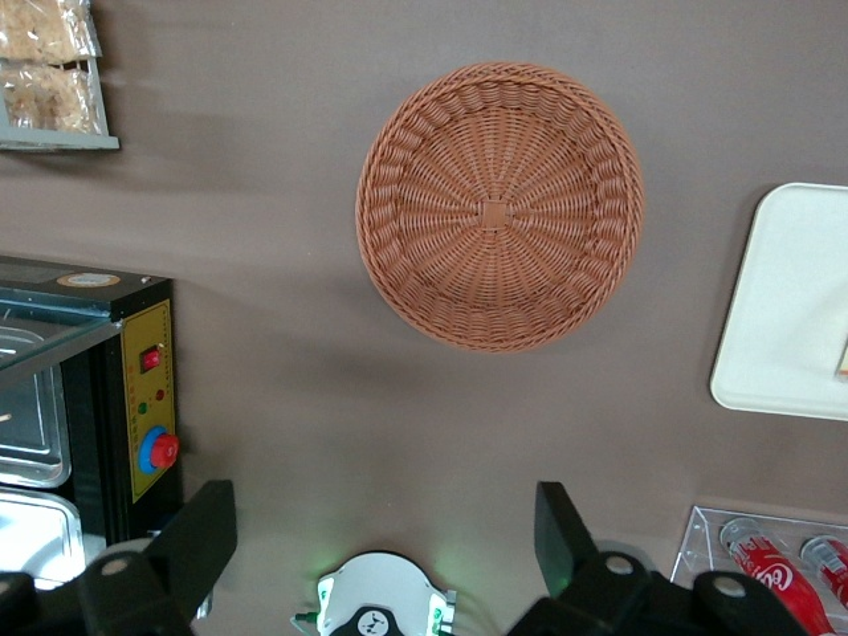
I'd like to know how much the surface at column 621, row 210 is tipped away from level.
61°
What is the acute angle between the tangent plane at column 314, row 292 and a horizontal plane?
0°
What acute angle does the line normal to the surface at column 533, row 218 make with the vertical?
1°
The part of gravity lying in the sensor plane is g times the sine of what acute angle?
17°
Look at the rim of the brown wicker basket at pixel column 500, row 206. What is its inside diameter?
274 mm
